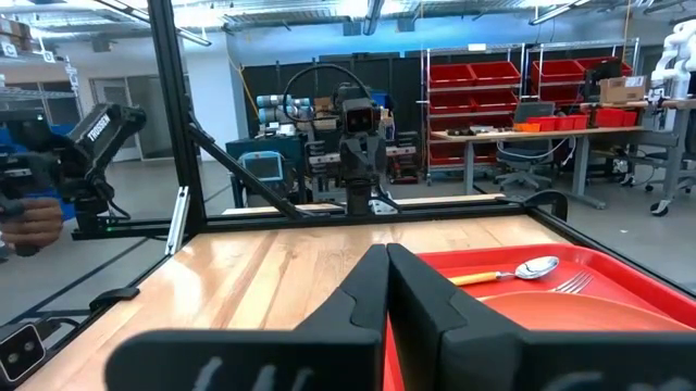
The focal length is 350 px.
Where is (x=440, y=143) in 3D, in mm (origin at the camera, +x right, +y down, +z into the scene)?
(874, -488, 3365)

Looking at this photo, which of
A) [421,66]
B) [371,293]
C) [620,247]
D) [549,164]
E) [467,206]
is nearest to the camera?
[371,293]

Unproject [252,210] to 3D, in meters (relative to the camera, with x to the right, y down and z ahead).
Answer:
(-0.231, 0.035, 0.860)

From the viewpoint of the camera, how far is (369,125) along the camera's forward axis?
1.851 feet

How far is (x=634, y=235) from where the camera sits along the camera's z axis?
2.160 metres

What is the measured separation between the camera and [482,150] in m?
3.315

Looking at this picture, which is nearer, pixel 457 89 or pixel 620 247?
pixel 620 247

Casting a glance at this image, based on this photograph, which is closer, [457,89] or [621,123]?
[621,123]

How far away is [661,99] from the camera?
7.607ft

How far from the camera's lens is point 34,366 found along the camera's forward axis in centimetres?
37.1

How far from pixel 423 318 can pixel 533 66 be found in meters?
3.950

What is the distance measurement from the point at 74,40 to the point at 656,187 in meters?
6.413

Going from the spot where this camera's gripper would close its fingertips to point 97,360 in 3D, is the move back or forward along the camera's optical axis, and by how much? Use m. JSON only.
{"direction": "forward", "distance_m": 0.273}

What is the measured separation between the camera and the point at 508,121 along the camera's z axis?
3.331 meters

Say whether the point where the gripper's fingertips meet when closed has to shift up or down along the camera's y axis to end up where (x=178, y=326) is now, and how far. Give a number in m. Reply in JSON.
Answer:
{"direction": "down", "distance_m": 0.142}

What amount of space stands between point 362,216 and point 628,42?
405.4cm

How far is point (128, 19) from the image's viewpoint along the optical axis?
4267 mm

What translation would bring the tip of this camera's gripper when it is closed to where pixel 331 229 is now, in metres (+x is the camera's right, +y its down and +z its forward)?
(-0.046, 0.051, 0.618)

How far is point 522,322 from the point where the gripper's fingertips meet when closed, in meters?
0.332

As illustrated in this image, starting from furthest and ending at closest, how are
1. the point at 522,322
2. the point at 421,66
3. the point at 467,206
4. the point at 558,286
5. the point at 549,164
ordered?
the point at 421,66 → the point at 549,164 → the point at 467,206 → the point at 558,286 → the point at 522,322

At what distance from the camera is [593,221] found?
242.1 centimetres

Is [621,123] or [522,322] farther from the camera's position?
[621,123]

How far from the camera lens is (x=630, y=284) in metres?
0.440

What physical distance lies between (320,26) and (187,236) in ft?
13.862

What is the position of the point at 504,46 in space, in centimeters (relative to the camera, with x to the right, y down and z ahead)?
(148.0, -142.2, 336.4)

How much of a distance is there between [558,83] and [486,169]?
40.13 inches

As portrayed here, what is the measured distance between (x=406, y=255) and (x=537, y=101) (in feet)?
12.430
